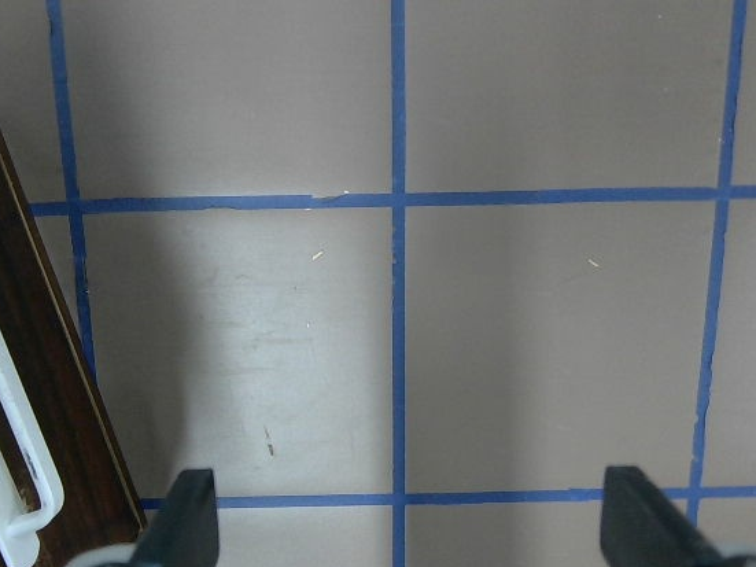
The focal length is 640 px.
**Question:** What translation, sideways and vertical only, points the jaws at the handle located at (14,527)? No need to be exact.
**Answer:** Translate 20 centimeters to the left and 10 centimeters down.

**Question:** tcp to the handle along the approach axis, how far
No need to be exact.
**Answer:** Estimated 16 centimeters.

